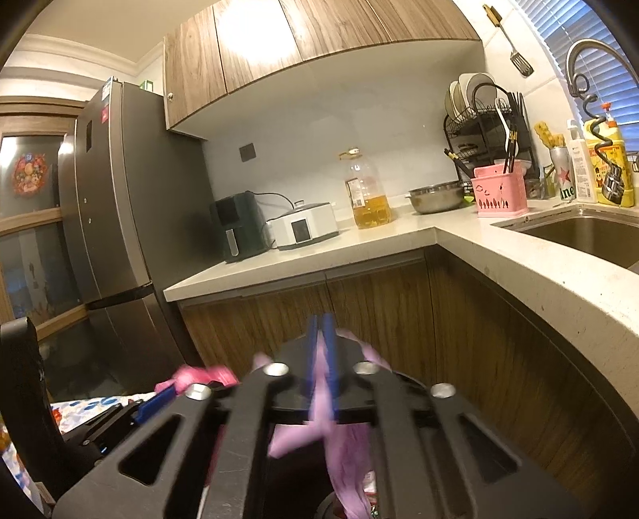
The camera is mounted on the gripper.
**What's the spatial distance between the point at (352,294) and the point at (271,394), in centimetres?**
Estimated: 64.9 cm.

**Quick check: how far is the point at (298,172) from the point at (502,151), in centimetres?**
About 94.7 cm, straight-line.

**Compare the depth of the point at (502,151) and the point at (234,178). Which is farther?**
That's the point at (234,178).

**Is the point at (298,172) located more distant from the camera compared to the point at (271,394)? True or false?**
True.

**The point at (282,234) — depth, in centimetres?**
Roughly 96.4 cm from the viewpoint.

**whether the point at (459,278) is farther from the viewer than the point at (352,294)
True or false?**
False.

